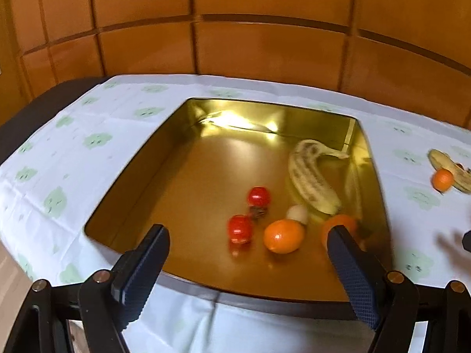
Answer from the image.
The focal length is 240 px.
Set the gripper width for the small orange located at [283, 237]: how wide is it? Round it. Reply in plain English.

The real width of the small orange located at [283, 237] is roughly 0.04 meters.

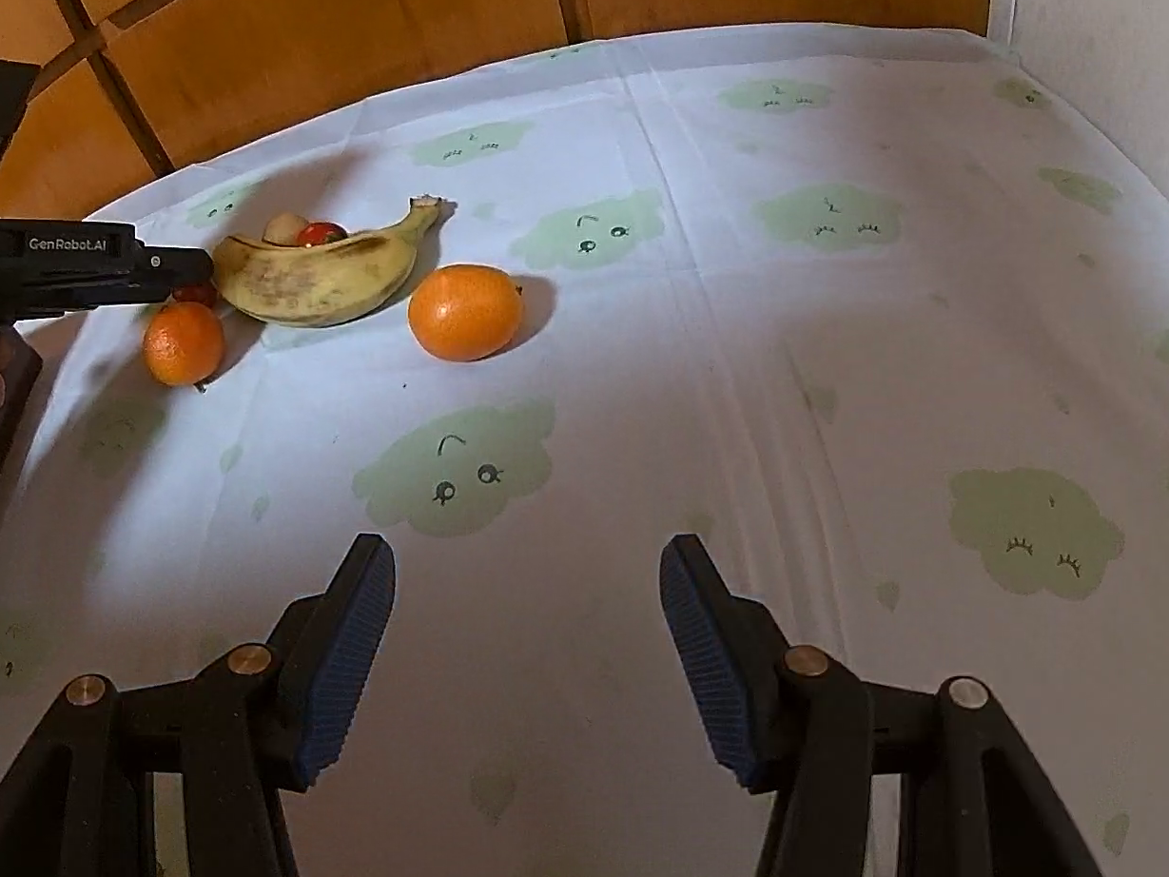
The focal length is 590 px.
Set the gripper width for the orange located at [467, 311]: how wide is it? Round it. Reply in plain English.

The real width of the orange located at [467, 311] is roughly 0.04 meters.

